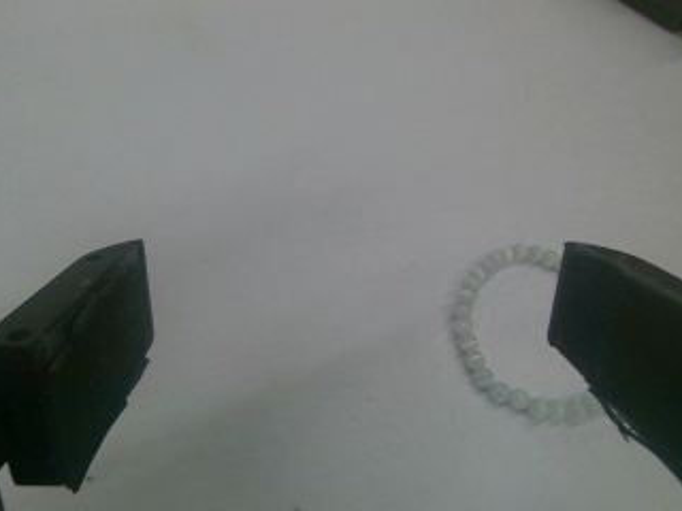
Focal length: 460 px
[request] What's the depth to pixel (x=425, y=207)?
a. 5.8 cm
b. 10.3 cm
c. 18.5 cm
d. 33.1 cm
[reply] c
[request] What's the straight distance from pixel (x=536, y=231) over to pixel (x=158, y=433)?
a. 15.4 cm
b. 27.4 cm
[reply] a
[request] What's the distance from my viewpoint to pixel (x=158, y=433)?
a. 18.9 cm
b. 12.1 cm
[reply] b
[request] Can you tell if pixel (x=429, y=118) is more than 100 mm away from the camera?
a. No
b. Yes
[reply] b
